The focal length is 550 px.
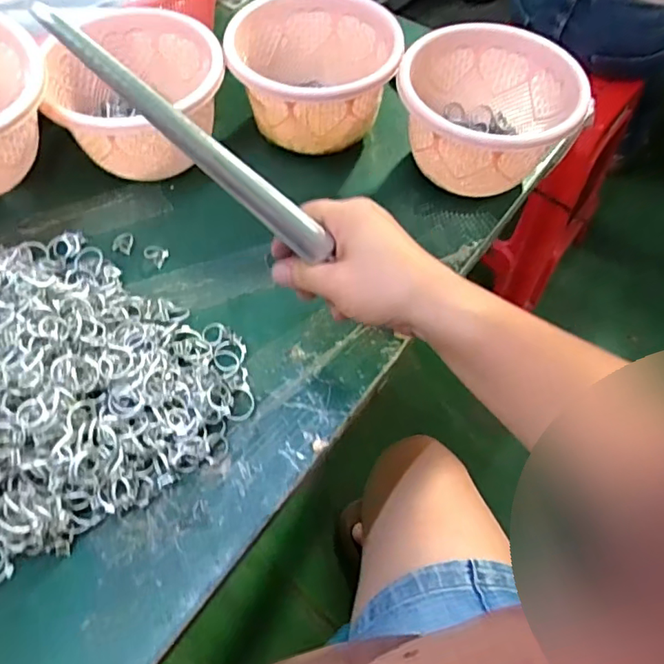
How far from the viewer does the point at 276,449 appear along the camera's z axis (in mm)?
368

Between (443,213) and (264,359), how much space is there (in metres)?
0.21

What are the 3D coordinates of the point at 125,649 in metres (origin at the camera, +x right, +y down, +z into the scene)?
(-0.117, 0.179, 0.309)

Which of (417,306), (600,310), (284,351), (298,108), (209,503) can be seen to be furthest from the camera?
(600,310)

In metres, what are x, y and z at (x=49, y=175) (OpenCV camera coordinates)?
(-0.260, -0.144, 0.504)

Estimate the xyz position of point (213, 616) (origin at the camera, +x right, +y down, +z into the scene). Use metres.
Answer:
(-0.199, 0.477, 0.920)

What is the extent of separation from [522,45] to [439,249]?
0.19 m

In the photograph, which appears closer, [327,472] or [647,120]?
[327,472]

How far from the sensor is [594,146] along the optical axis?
917 mm

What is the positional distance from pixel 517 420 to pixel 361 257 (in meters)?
0.14

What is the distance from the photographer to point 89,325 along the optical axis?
37.7 cm

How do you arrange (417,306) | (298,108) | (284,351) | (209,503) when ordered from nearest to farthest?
(417,306) < (209,503) < (284,351) < (298,108)

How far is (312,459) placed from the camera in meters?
0.37

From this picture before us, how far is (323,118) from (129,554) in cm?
35.4

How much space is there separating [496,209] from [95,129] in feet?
1.10

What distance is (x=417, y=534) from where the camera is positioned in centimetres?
52.1

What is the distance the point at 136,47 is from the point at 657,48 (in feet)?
2.64

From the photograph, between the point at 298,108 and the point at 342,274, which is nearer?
the point at 342,274

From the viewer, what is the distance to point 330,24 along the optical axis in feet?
1.69

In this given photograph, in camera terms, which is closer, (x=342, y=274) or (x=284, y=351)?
(x=342, y=274)

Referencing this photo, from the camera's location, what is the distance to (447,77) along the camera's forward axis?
490mm

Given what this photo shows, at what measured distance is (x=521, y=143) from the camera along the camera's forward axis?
15.88 inches

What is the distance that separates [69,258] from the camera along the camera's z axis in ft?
1.43
